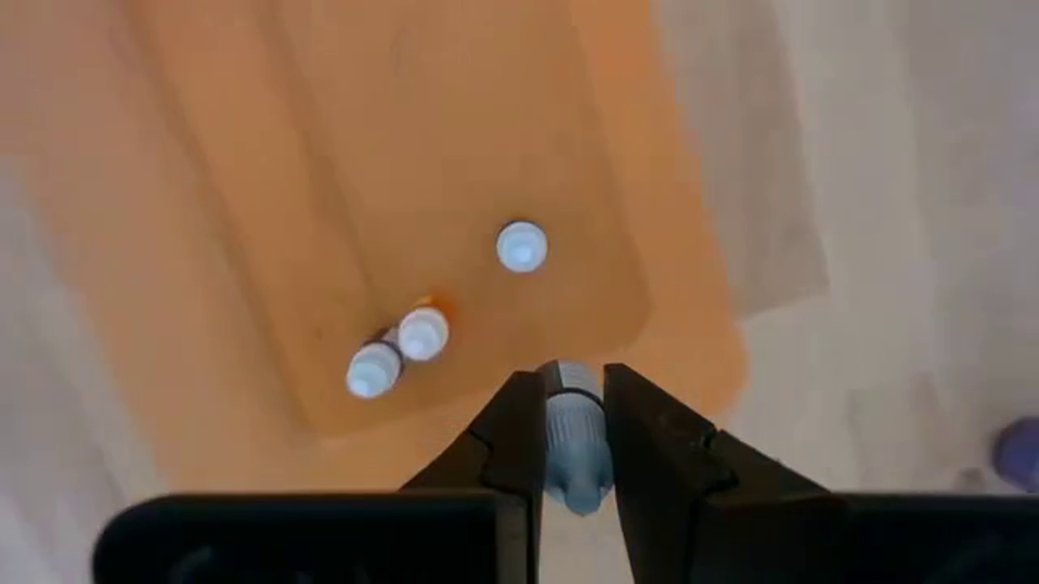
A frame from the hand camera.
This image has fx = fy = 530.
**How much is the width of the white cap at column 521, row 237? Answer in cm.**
Close to 1.7 cm.

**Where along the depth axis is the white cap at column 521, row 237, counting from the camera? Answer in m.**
I'd estimate 0.179 m.

